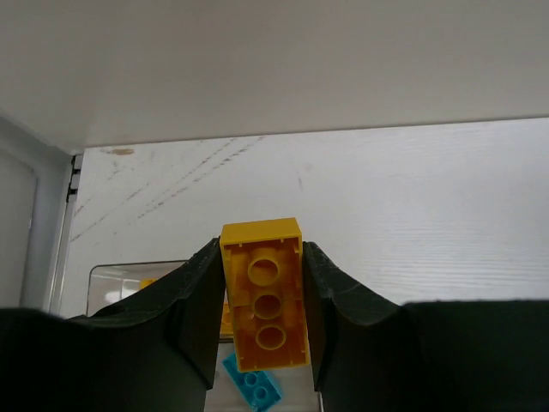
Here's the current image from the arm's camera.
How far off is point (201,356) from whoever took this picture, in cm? 9.5 cm.
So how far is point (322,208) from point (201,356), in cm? 31.0 cm.
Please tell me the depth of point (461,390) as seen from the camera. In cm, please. 2.9 cm.
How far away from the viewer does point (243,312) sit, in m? 0.140 m.
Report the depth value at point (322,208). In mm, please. 392 mm.
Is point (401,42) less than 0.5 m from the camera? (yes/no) Yes.
